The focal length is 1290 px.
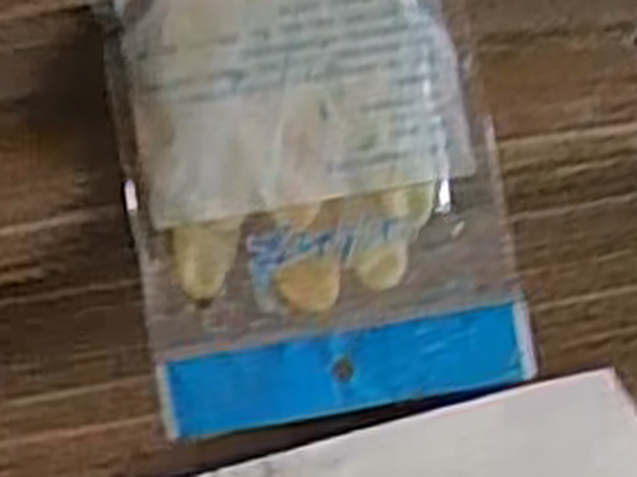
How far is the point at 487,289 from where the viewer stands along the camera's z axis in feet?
1.591

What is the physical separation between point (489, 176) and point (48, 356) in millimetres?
195

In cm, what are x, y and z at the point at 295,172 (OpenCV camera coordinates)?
(-0.8, -2.4, 47.1)

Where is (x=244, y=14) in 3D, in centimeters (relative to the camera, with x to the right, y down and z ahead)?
(-2.7, -8.1, 46.1)

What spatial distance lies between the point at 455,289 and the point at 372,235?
0.124 feet

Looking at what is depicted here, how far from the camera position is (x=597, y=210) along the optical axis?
21.54 inches

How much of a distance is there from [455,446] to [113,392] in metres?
0.144

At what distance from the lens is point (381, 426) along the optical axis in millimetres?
535

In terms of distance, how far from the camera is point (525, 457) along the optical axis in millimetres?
542

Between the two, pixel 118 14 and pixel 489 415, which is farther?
pixel 489 415

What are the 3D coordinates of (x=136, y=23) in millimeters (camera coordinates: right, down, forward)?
(-66, -78, 464)

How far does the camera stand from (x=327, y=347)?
0.488 m

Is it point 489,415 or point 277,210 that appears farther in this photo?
point 489,415

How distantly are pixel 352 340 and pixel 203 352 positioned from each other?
5.6 centimetres

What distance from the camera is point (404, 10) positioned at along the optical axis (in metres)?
0.472

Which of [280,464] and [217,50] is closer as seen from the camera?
[217,50]

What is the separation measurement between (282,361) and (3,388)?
5.04 inches

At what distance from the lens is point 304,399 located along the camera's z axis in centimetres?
49.0

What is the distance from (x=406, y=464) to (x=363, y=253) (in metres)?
0.107

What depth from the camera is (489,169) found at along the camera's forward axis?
1.627 ft

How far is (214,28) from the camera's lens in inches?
18.24
